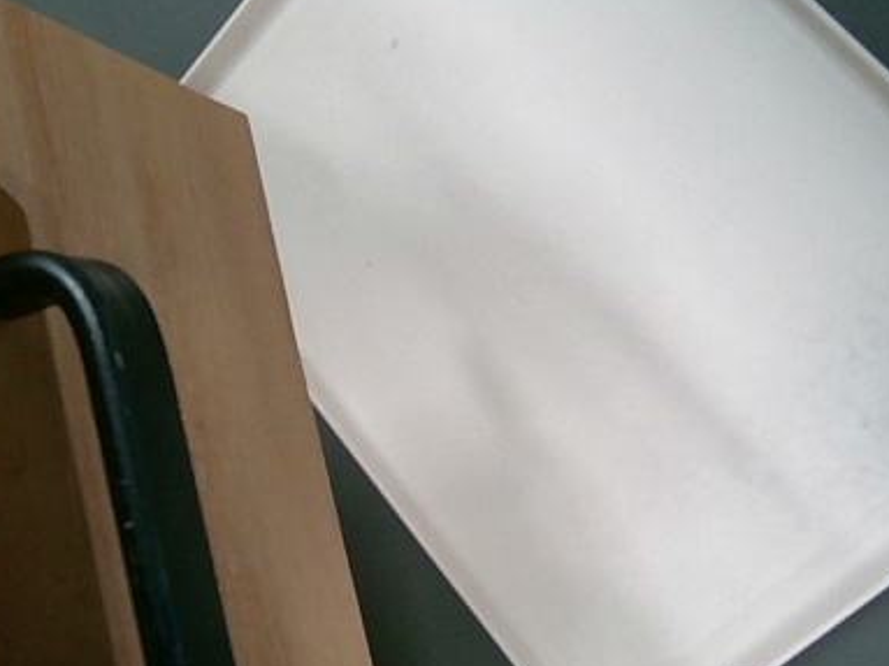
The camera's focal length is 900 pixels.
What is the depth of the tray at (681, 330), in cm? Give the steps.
Physical size ≈ 27.5 cm
Opposite edges: (341, 435), (853, 42)
Size in pixels = √((853 − 341)² + (435 − 42)²) = 645 px
Distance from the camera = focal length × physical size / size in pixels = 900 × 27.5 / 645 = 38.4 cm
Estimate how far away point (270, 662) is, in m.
0.192
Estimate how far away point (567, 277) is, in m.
0.387
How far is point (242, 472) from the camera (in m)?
0.203
